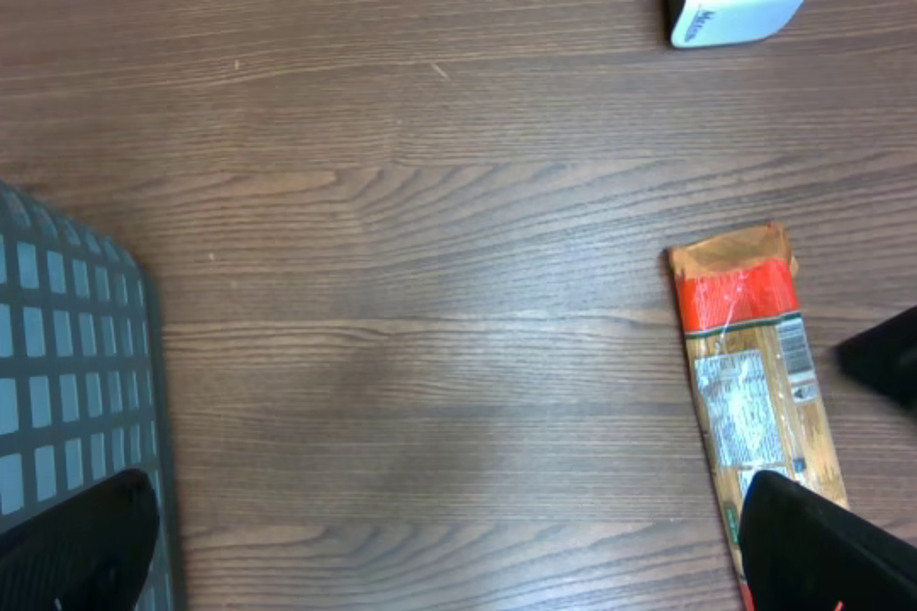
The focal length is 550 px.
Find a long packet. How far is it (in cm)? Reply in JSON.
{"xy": [761, 409], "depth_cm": 40.2}
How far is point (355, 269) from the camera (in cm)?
44.8
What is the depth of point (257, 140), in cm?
46.1
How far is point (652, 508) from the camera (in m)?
0.42
